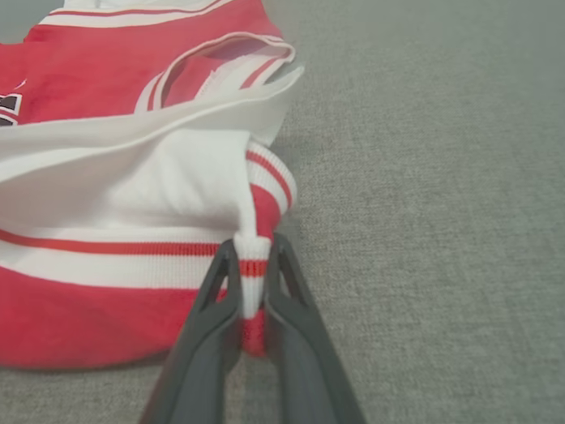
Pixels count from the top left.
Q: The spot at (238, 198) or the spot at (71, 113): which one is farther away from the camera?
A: the spot at (71, 113)
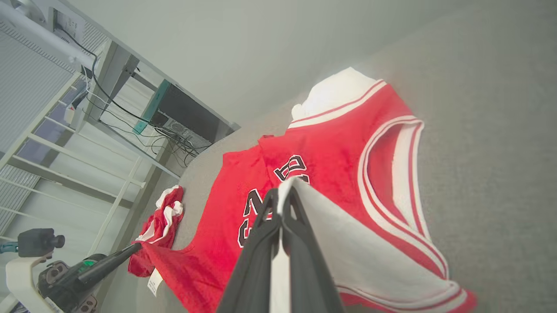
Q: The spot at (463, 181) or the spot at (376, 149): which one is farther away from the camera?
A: the spot at (376, 149)
